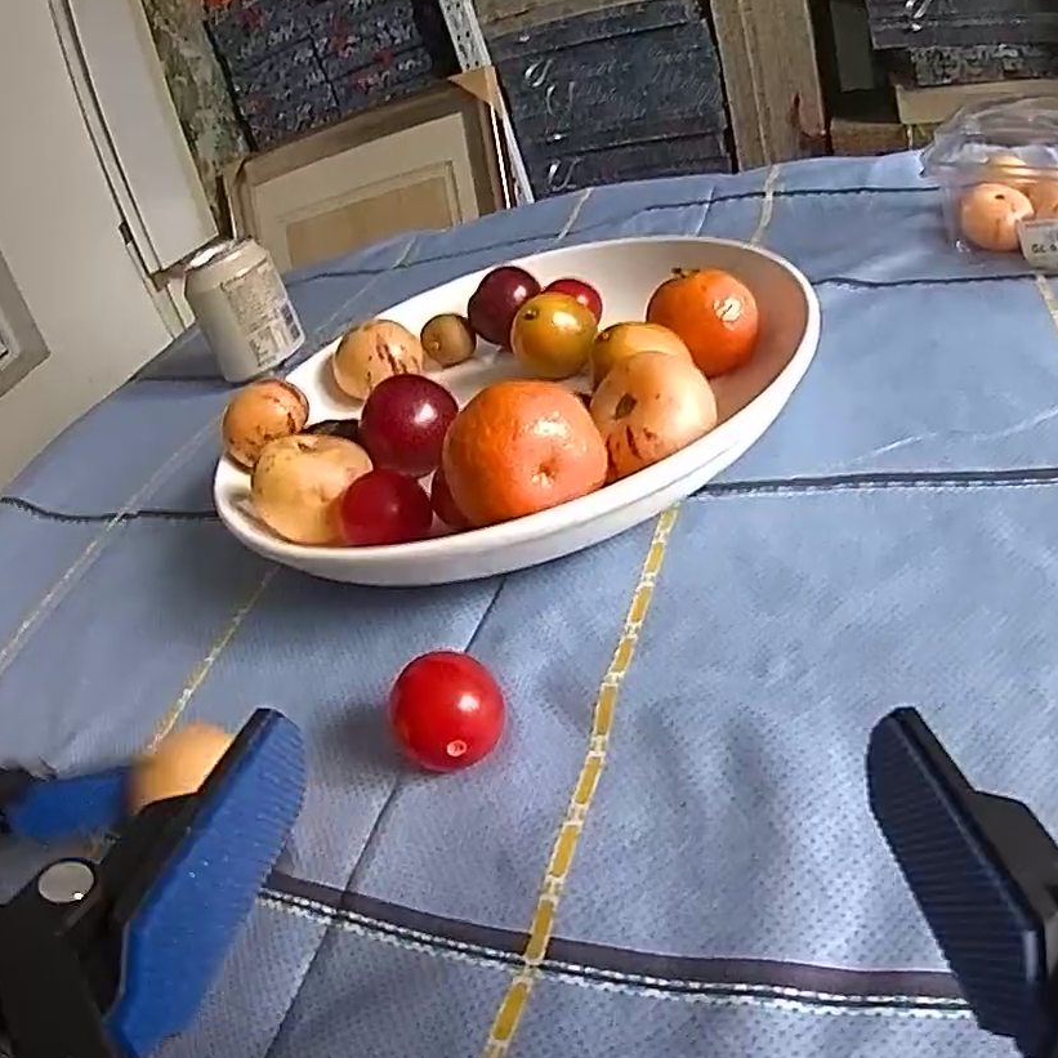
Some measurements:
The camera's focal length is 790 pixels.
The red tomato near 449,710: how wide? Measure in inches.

1.2 in.

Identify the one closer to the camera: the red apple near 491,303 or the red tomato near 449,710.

The red tomato.

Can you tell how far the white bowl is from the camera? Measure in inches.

15.8 in.

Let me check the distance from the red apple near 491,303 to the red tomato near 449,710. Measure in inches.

9.7 in.

